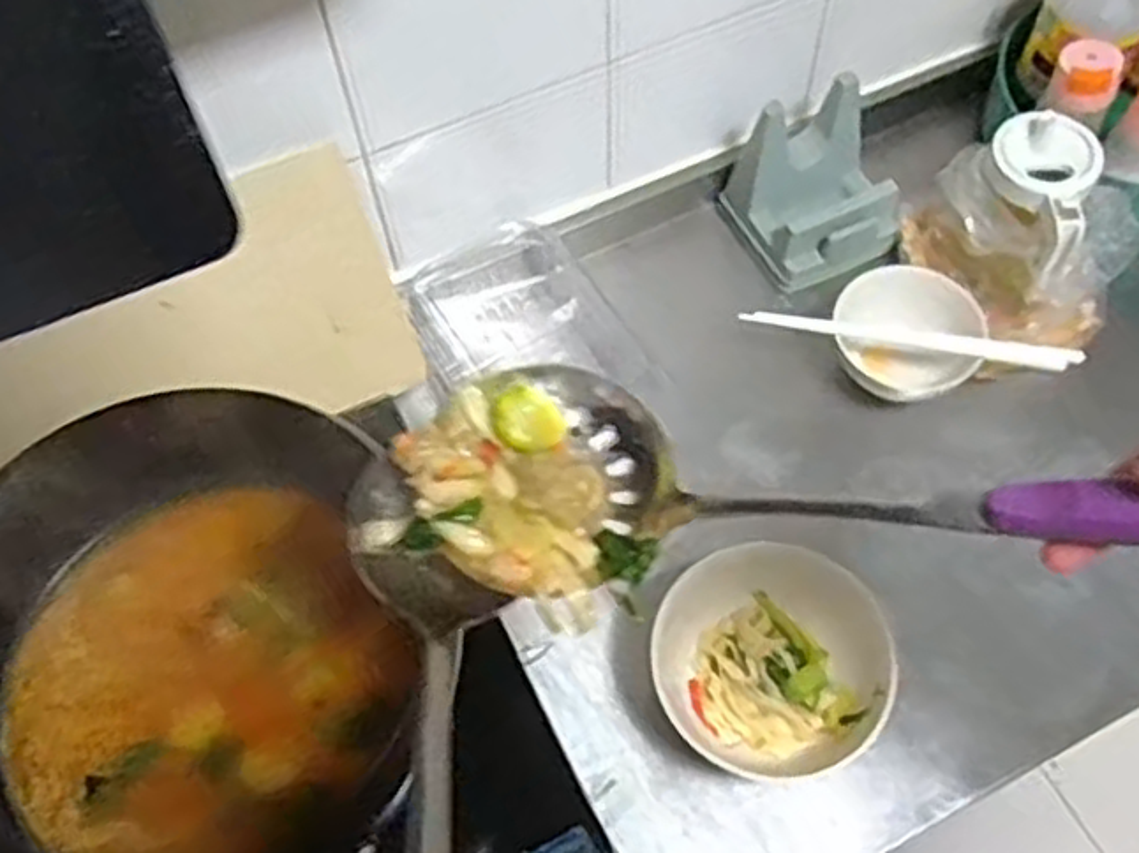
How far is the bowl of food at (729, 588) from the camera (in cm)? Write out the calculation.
Edges: (650, 667), (899, 667)
True span ≈ 17.0 cm
Span in the image = 899 − 650 = 249 px
Focal length ≈ 1070 px
Depth = focal length × true span / span in the image = 1070 × 17.0 / 249 = 73.1 cm
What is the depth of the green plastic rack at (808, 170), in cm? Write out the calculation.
Edges: (772, 101), (842, 275)
True span ≈ 16.1 cm
Span in the image = √((842 − 772)² + (275 − 101)²) = 188 px
Depth = focal length × true span / span in the image = 1070 × 16.1 / 188 = 91.6 cm
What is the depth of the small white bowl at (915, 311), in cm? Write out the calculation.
Edges: (835, 338), (987, 337)
True span ≈ 12.4 cm
Span in the image = √((987 − 835)² + (338 − 337)²) = 152 px
Depth = focal length × true span / span in the image = 1070 × 12.4 / 152 = 87.3 cm
